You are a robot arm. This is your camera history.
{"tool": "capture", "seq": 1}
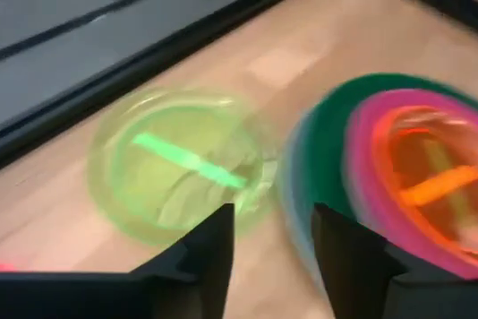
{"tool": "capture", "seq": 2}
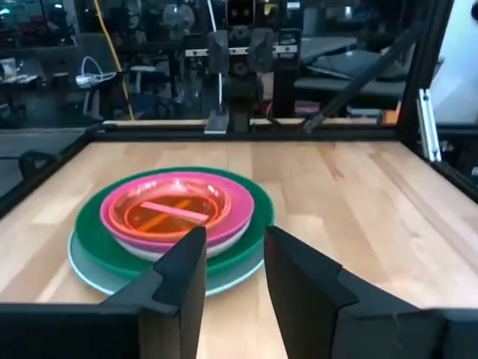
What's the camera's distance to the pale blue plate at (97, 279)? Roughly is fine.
That's 13 inches.
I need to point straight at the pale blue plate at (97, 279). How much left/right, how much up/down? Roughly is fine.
Translate 5 inches to the left and 6 inches down.
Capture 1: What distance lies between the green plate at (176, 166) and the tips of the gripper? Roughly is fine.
6 inches in a straight line.
